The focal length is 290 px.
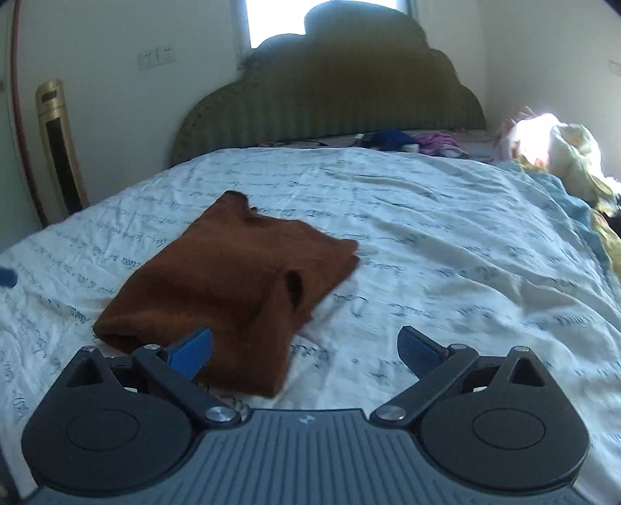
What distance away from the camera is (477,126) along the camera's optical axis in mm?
1755

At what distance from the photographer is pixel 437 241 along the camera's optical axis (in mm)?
324

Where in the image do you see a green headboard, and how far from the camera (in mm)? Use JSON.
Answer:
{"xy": [330, 97], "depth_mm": 1283}

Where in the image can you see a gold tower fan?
(62, 155)

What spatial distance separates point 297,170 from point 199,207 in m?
0.25

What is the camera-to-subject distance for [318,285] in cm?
25.6

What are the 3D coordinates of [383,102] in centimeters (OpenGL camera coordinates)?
(42.5, 87.3, -139.9)

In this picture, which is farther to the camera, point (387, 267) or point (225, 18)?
point (225, 18)

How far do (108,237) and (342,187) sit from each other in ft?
1.53

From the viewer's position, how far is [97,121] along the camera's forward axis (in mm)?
935

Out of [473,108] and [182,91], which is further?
[473,108]

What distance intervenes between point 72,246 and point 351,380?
57.0 cm

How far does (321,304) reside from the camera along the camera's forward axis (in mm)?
270

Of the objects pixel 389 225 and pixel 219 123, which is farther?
pixel 219 123

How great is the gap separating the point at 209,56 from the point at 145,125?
0.42m

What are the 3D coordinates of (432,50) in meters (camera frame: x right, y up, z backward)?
(0.787, 1.313, -1.342)

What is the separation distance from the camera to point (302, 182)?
596mm

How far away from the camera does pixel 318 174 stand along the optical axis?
0.63m

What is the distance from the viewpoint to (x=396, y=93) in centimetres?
139.8
